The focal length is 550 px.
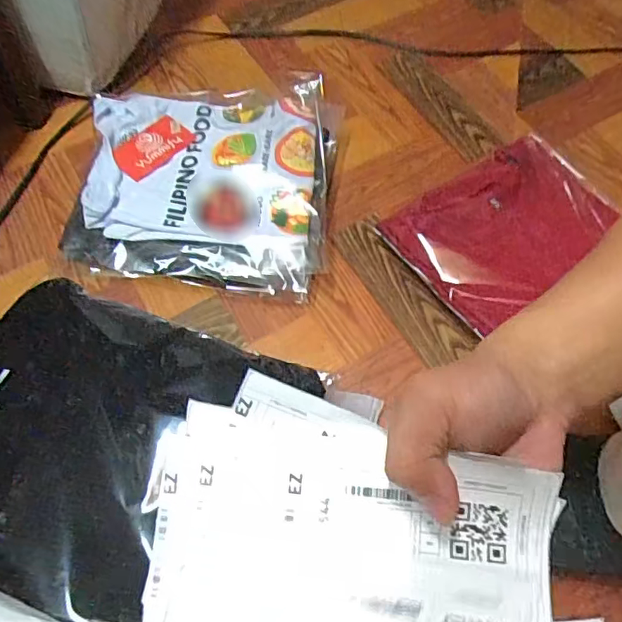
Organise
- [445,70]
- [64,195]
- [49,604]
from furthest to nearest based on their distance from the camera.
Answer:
[445,70] → [64,195] → [49,604]

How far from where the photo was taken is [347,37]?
782 mm

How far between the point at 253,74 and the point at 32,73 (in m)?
0.27

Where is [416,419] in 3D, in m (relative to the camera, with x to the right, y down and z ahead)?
(0.044, 0.045, 0.231)

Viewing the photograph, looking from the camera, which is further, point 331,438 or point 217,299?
point 217,299

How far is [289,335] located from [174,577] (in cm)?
33.2

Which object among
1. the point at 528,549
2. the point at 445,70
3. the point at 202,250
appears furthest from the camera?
the point at 445,70

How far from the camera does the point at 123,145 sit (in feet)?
1.97

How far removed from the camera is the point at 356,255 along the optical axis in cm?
60.5

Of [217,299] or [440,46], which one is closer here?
[217,299]

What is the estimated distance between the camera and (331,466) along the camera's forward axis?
0.822 feet

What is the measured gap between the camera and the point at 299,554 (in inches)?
9.52

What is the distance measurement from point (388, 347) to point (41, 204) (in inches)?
16.63

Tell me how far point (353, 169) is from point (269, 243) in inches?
6.84

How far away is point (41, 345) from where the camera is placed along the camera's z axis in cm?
45.4

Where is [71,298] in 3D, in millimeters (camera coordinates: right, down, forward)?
(-210, -11, 484)

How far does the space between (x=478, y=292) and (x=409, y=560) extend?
1.150ft

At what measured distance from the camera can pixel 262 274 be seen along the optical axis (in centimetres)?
55.0

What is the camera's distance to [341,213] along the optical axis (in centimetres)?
62.0

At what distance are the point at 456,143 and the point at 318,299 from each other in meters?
0.29

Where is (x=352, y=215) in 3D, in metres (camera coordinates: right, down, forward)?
(0.047, -0.107, 0.623)

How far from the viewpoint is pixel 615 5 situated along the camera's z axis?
2.743 ft

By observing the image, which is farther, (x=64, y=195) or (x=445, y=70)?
(x=445, y=70)
